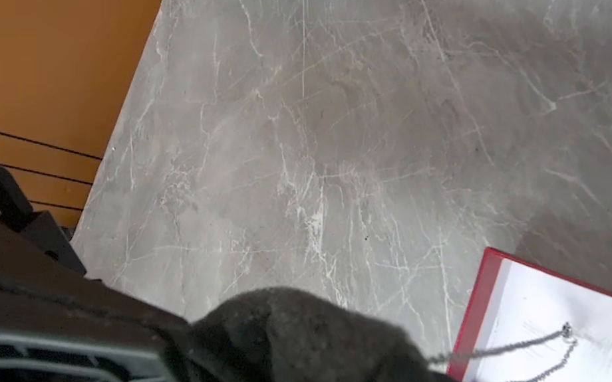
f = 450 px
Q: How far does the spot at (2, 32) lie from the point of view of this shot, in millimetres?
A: 485 mm
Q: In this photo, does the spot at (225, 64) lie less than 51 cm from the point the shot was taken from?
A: Yes
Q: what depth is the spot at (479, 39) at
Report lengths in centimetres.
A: 24.3 cm
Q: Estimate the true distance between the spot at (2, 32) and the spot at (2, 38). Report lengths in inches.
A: 0.2 in
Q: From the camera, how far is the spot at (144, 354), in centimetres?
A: 8.5 cm
